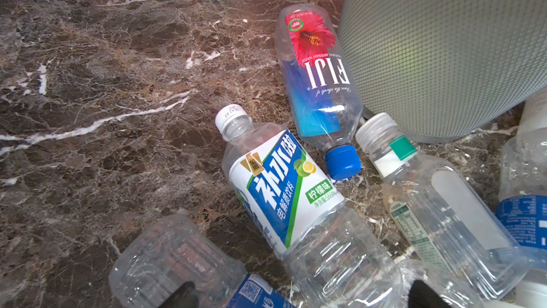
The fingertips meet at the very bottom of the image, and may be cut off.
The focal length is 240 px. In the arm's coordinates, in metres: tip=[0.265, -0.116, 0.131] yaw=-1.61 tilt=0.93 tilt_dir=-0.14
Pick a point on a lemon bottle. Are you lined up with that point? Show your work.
Lemon bottle: at (287, 192)
Where the gripper would land if it went straight down: (280, 289)
Gap right in the picture ≈ 0.000 m
Gap up in the picture ≈ 0.059 m
Picture right, in the arm's axes = (cos(yaw), sin(yaw)) = (cos(-1.61), sin(-1.61)) = (-0.039, -0.999)
Picture up, in the arm's axes = (-sin(yaw), cos(yaw)) = (0.999, -0.039)
Move = gap right * picture right + gap up * picture up = 0.000 * (-0.039, -0.999) + 0.059 * (0.999, -0.039) = (0.059, -0.002) m
New position = tip + move = (0.265, -0.116) + (0.059, -0.002) = (0.324, -0.118) m
Length of the move = sqrt(0.059^2 + (-0.002)^2) = 0.059 m
Lined up (within 0.02 m)? 0.059 >= 0.02, so no
